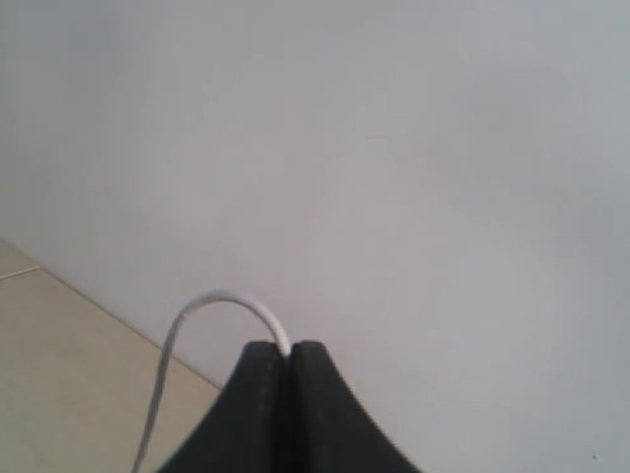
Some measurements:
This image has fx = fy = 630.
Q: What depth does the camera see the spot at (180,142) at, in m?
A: Maybe 0.726 m.
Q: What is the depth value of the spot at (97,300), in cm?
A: Estimated at 92.7 cm.
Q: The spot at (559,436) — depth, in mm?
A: Around 544 mm.
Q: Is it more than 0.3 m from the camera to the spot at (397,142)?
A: yes
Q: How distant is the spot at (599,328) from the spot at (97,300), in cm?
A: Around 68.7 cm, point to point.
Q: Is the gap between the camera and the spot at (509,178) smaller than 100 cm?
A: yes
